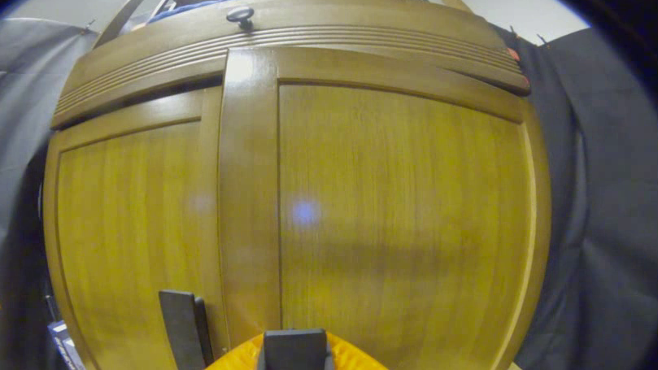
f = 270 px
distance camera to the point at (202, 107) (cm) = 19
depth to the point at (469, 335) (cm) = 16
estimated depth of the point at (204, 340) (cm) = 15
3D distance between the point at (274, 243) and the point at (355, 91) (cm) = 11
z offset the point at (159, 255) from the point at (238, 326) (cm) = 5
